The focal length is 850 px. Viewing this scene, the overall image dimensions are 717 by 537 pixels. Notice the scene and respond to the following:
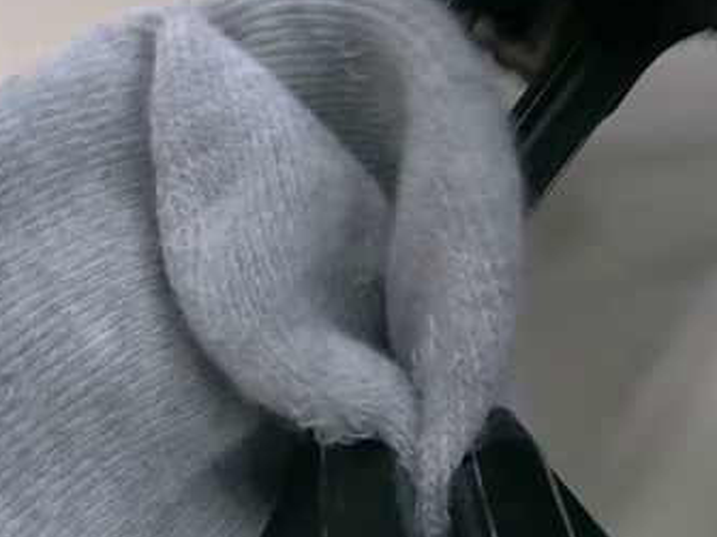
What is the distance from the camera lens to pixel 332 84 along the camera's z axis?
95 millimetres

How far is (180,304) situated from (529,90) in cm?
5.5

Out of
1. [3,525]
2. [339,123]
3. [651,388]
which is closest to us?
[3,525]

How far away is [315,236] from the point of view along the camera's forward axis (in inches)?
3.39

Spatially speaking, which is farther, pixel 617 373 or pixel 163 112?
pixel 617 373

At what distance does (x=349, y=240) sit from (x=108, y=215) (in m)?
0.025

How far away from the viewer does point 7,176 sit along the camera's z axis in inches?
3.05

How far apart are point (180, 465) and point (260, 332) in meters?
0.015

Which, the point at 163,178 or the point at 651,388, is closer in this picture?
the point at 163,178

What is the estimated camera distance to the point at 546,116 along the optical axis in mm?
107

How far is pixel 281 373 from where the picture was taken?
7.7cm

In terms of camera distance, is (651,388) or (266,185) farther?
(651,388)

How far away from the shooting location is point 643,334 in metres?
0.136

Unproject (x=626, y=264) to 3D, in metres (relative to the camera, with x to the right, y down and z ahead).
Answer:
(0.044, 0.000, 0.142)

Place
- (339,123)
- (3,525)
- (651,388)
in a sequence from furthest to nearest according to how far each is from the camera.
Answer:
1. (651,388)
2. (339,123)
3. (3,525)

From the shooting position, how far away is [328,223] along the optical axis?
87mm

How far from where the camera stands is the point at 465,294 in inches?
3.11

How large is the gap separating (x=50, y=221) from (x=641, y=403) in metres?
0.092

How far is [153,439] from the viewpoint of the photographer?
7.7 cm

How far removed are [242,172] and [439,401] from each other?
3.0 cm

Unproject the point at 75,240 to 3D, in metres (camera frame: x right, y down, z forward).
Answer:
(-0.027, -0.003, 0.080)

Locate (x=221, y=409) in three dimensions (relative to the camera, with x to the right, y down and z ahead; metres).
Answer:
(-0.014, 0.014, 0.081)

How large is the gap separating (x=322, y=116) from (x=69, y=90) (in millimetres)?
27
